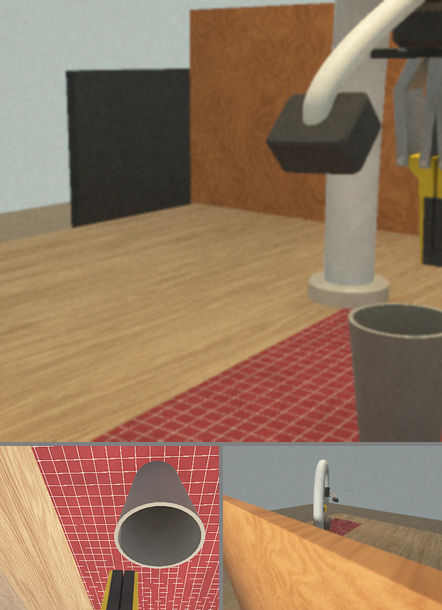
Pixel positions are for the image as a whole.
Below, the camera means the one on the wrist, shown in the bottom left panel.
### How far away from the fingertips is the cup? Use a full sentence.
Right now, the cup is 102 millimetres from the gripper tips.

